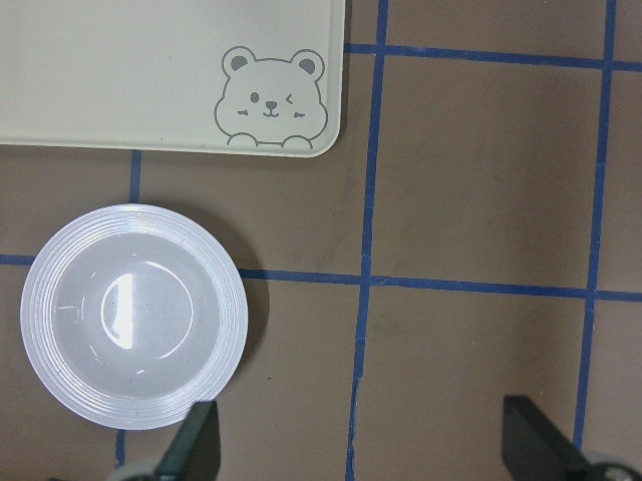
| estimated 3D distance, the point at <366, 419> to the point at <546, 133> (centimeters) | 35 |
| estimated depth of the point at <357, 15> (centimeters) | 48 |
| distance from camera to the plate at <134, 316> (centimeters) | 48 |
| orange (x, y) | can't see any orange |
